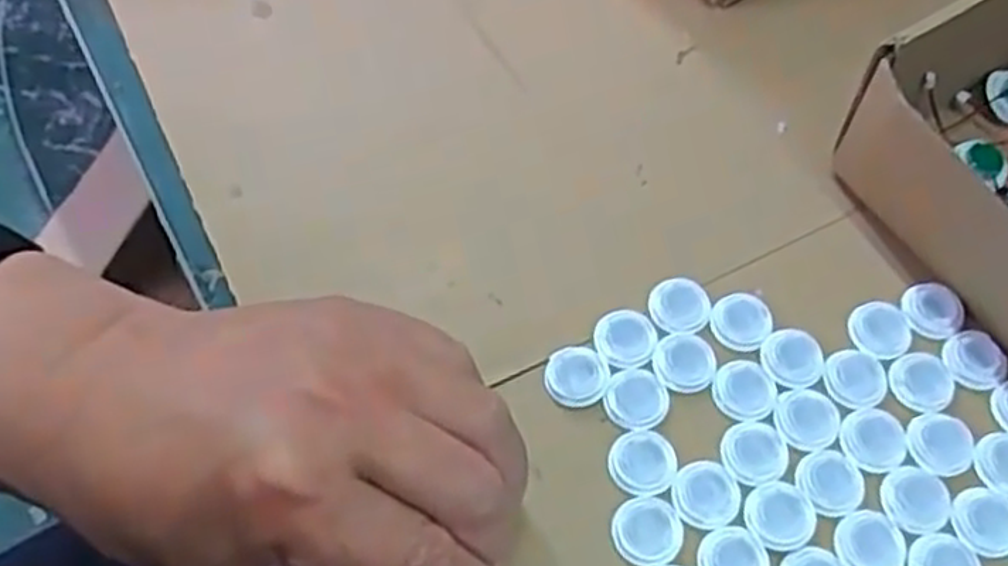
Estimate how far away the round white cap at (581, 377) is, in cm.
33.9
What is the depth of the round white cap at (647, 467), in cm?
32.3
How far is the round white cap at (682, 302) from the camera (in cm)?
35.4
